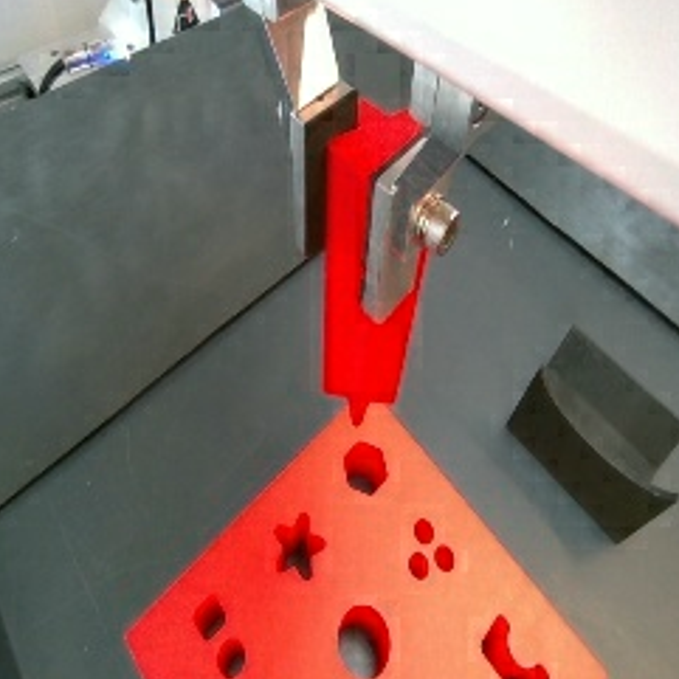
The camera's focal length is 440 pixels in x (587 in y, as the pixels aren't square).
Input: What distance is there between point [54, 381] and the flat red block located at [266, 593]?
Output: around 23.1 cm
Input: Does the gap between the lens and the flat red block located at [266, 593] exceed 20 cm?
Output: yes
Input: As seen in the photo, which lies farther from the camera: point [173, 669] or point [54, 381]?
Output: point [54, 381]
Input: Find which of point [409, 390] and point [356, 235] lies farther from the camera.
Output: point [409, 390]
